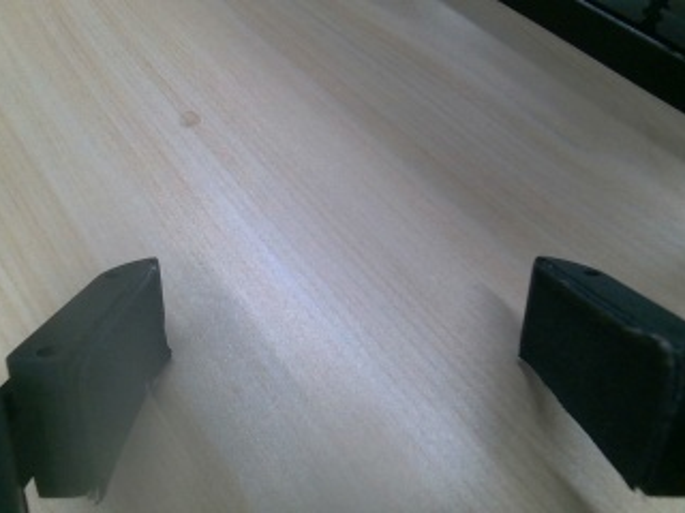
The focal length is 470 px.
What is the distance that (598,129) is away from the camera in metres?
0.14

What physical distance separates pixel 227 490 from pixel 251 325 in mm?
34

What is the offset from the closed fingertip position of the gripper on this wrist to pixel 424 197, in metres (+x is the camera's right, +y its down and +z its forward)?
(0.022, -0.022, 0.012)

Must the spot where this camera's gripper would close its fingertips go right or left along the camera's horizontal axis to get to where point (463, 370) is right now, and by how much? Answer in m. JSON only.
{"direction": "right", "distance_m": 0.027}

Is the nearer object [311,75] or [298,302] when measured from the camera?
[298,302]

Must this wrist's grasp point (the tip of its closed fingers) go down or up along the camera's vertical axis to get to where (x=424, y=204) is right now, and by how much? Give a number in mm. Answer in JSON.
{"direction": "up", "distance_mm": 20}

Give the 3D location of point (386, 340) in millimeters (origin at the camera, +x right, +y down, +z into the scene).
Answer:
(10, 19, 106)

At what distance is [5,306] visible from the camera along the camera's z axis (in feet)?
0.34

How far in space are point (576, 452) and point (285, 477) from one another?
58mm

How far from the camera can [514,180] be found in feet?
0.42

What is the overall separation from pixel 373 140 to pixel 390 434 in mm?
79

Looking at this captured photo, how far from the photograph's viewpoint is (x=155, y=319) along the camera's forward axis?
3.26 inches

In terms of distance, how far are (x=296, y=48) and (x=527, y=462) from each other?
0.13 metres

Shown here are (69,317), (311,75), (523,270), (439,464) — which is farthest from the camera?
(311,75)

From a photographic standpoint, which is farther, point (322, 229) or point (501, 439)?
point (322, 229)

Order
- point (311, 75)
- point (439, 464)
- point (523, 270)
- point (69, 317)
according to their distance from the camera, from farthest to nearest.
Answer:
point (311, 75) → point (523, 270) → point (439, 464) → point (69, 317)

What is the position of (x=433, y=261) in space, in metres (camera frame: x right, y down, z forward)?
(0.022, 0.001, 0.116)

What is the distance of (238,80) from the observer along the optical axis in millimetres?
143

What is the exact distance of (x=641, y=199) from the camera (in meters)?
0.13

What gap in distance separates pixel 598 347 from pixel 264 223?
0.255ft

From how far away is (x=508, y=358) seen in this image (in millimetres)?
105

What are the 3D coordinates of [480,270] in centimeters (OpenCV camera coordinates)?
(3.3, 0.3, 11.6)

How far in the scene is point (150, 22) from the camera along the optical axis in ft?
0.51

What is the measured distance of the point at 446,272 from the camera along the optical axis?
0.377 feet

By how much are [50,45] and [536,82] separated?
158mm

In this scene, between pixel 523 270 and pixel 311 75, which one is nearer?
pixel 523 270

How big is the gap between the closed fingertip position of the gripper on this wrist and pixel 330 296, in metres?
0.004
